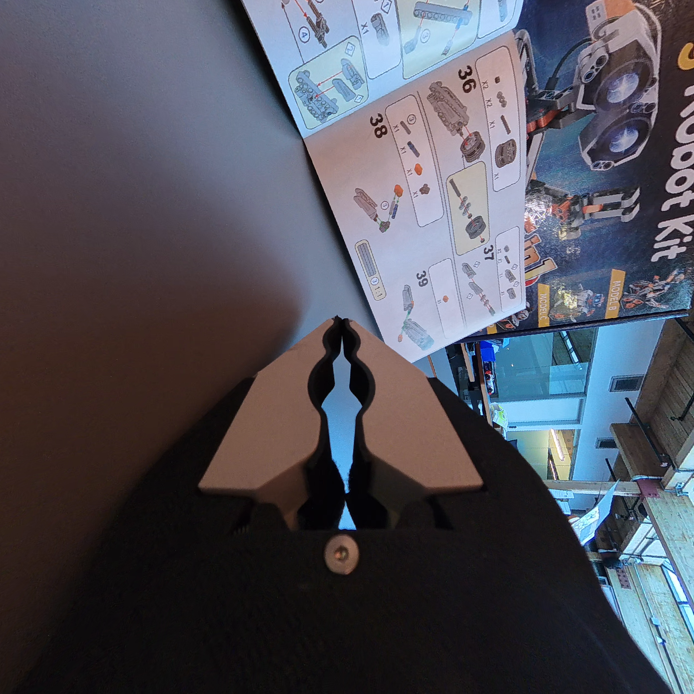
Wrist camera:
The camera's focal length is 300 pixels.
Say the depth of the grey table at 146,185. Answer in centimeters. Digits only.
8.3

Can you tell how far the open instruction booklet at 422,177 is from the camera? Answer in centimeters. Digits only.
18.2

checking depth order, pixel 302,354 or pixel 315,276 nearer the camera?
pixel 302,354

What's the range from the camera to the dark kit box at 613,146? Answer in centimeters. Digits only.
17.8

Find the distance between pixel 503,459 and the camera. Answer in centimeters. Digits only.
7.0

